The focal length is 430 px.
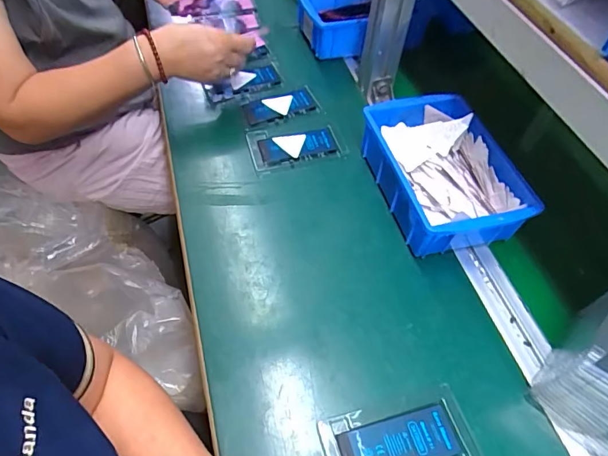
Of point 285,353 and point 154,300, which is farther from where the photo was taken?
point 154,300

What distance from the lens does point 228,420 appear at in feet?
1.264

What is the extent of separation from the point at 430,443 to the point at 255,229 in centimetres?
28.2

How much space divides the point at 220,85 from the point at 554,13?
1.407 feet

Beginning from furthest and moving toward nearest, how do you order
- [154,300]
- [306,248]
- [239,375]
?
[154,300]
[306,248]
[239,375]

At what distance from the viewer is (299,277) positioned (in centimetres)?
48.0

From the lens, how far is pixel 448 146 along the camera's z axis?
1.743ft

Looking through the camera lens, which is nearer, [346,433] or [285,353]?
[346,433]

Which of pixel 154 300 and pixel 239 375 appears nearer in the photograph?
pixel 239 375

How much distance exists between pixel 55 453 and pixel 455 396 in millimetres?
333

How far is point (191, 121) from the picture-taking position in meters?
0.667

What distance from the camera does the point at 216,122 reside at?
2.193ft

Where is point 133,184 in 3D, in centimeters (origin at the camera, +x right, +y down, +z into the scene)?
(-32.7, -8.2, 81.3)

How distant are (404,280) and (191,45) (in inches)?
15.41

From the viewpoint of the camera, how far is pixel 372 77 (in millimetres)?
634

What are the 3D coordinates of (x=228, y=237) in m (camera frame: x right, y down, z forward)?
(-0.088, 0.011, 0.502)

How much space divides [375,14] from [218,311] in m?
0.430

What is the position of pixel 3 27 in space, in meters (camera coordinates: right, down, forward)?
(-0.359, -0.239, 0.501)

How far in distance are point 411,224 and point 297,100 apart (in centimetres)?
27.3

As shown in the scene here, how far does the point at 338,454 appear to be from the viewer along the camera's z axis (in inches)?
14.70

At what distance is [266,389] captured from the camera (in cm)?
40.1

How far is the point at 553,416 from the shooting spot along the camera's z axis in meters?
0.405

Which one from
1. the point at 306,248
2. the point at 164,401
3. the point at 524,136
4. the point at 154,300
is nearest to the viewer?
the point at 164,401
